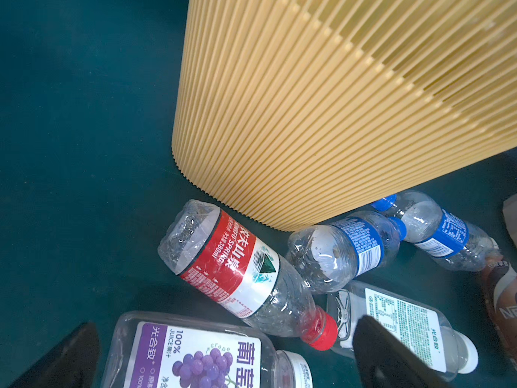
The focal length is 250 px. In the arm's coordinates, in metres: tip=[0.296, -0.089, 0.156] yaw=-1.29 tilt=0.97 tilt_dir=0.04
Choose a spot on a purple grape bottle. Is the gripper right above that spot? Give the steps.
Purple grape bottle: pixel (191, 352)
Spot straight below the gripper: (171, 329)
Offset right in the image ≈ 0.016 m
Offset up in the image ≈ -0.014 m
Image right, in the arm's axes = (cos(yaw), sin(yaw)) = (cos(-1.29), sin(-1.29)) = (0.277, -0.961)
Image up, in the arm's axes = (-sin(yaw), cos(yaw)) = (0.961, 0.277)
Move = offset right · image right + offset up · image up = 0.016 · (0.277, -0.961) + (-0.014) · (0.961, 0.277) = (-0.009, -0.019) m
Target = tip + move = (0.296, -0.089) + (-0.009, -0.019) = (0.287, -0.108) m
Distance to move = √((-0.009)² + (-0.019)²) = 0.021 m
Lined up (within 0.02 m)? 0.021 ≥ 0.02, so no
